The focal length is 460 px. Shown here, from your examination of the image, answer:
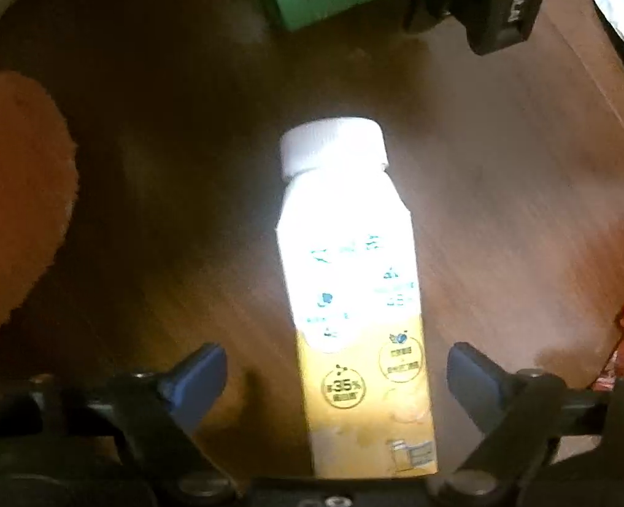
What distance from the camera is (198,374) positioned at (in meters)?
0.110

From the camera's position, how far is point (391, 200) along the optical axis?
0.519 feet

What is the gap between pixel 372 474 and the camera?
151mm

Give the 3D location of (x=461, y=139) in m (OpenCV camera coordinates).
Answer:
(0.067, -0.051, 0.193)

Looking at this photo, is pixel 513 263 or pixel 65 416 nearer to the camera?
pixel 65 416

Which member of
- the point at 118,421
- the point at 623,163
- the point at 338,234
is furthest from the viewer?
the point at 623,163

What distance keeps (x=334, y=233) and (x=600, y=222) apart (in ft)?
0.456

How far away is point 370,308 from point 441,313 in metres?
0.060

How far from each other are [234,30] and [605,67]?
188mm

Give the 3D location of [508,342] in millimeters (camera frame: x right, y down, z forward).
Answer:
(92, 42, 197)

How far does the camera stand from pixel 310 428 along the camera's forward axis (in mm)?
159

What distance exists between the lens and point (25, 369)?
0.677 ft

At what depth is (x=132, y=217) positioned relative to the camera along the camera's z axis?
0.656ft

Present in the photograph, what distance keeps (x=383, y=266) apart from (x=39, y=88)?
19.3cm

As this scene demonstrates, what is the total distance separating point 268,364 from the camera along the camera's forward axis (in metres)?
0.199

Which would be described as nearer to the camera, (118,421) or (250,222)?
(118,421)

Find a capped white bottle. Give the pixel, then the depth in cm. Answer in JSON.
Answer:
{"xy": [350, 294], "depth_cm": 15.2}

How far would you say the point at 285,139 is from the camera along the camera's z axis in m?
0.172
